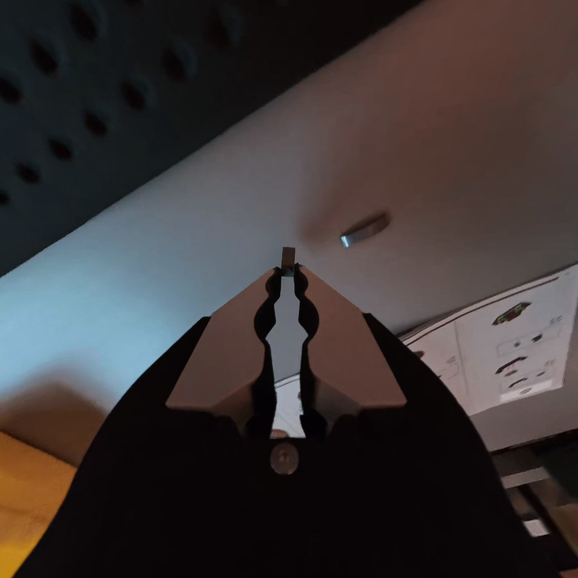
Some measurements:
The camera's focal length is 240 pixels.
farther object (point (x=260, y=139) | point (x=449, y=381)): Point (x=449, y=381)
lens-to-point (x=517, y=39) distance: 115 mm
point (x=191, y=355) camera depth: 78 mm
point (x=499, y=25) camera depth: 112 mm
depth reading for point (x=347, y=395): 66 mm
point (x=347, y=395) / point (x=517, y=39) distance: 181 mm
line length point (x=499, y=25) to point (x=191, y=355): 196 mm
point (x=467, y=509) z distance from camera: 43 mm
